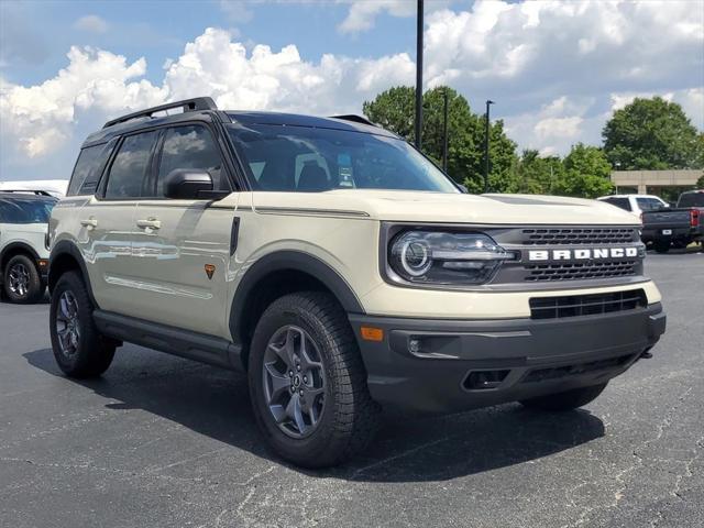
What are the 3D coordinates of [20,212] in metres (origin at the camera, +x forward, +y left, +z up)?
(12.23, 5.22, 0.81)

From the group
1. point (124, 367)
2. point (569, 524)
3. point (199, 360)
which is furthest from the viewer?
point (124, 367)

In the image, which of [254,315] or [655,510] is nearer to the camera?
[655,510]

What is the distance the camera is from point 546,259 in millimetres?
3578

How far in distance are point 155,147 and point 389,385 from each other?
2.80 m

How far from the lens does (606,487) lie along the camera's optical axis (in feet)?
11.7

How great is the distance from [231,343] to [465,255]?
1.57 meters

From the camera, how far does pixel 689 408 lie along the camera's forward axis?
4.96 m

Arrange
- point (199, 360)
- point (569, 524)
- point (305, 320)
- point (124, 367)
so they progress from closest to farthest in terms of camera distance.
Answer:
point (569, 524) < point (305, 320) < point (199, 360) < point (124, 367)

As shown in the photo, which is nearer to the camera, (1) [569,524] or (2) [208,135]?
(1) [569,524]

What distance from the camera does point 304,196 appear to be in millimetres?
3941

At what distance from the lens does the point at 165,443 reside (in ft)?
14.4

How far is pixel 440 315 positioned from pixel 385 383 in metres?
0.40

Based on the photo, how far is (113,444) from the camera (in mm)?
4383

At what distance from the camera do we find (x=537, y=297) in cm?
349

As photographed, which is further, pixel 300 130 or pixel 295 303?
pixel 300 130

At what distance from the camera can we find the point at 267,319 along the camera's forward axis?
3986 mm

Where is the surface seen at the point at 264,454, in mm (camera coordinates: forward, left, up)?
(4145, 467, -1018)

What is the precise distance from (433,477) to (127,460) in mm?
1622

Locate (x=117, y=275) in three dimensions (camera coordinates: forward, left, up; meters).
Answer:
(5.43, 1.64, -0.08)

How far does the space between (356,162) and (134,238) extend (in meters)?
1.58

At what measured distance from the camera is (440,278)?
3.44 metres

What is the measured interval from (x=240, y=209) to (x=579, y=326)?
6.23ft
